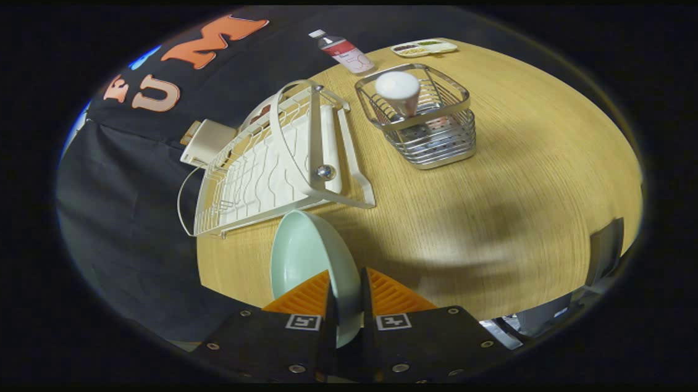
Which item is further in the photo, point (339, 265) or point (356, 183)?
point (356, 183)

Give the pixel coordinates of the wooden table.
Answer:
(498, 175)

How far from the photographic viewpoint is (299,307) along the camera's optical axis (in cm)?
8.1

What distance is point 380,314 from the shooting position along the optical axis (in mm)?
76

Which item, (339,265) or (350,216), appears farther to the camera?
(350,216)

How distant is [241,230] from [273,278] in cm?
19.4

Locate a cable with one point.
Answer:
(181, 201)

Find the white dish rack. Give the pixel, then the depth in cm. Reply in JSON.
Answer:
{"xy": [276, 163], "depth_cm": 33.5}

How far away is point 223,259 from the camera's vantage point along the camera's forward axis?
345 mm

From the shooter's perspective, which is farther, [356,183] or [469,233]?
[356,183]

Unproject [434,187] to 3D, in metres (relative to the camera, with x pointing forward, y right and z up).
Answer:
(0.180, 0.097, 0.012)

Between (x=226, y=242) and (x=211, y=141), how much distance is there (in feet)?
1.248

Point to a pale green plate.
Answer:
(307,256)

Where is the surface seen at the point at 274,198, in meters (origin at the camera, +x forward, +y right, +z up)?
(0.304, -0.139, -0.002)

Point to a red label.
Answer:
(343, 49)

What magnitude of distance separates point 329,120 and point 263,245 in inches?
9.87

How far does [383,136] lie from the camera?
9.25 inches

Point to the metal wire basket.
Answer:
[427, 124]

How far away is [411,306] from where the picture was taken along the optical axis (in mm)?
80

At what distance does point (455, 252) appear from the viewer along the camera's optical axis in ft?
0.498

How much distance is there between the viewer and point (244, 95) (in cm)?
51.5

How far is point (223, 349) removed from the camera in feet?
0.114

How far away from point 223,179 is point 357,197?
0.502 m
